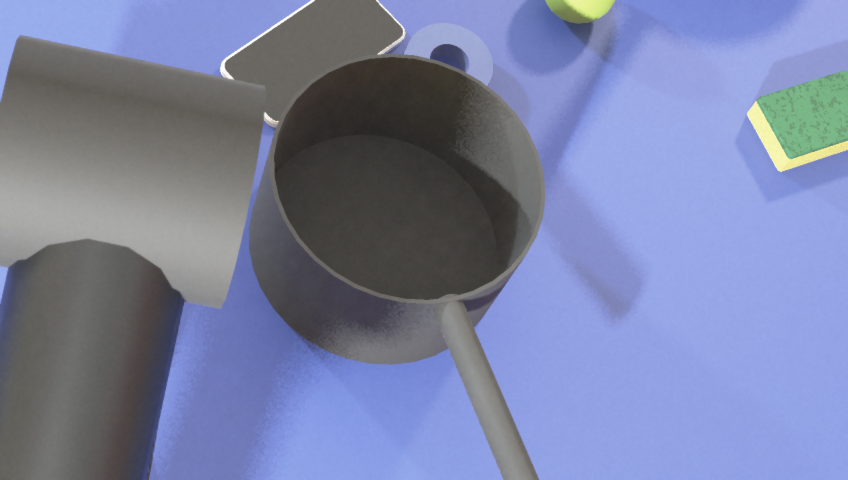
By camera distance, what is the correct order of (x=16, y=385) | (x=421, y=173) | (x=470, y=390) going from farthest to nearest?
(x=421, y=173) > (x=470, y=390) > (x=16, y=385)

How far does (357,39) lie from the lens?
5.368 ft

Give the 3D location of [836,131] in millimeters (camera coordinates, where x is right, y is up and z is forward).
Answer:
(334, 88, 1679)

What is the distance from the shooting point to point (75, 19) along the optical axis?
1.595 meters

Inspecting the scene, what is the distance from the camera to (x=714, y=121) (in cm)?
169.0

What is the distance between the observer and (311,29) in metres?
1.630

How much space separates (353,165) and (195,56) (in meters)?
0.150

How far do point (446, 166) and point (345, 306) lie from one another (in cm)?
20.5

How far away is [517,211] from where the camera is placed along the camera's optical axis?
154.0 centimetres

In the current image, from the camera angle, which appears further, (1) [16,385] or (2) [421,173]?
(2) [421,173]

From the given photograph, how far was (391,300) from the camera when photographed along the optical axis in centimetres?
142.1

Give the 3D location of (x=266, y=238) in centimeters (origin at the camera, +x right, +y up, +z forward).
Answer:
(-11.2, 0.1, 148.0)

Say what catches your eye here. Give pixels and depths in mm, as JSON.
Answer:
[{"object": "pot", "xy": [400, 221], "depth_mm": 1577}]

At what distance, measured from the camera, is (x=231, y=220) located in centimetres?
84.9

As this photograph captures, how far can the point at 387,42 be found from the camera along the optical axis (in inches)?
64.62

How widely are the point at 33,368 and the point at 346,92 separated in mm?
714

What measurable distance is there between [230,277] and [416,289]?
695 mm

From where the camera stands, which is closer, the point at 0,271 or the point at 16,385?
the point at 16,385
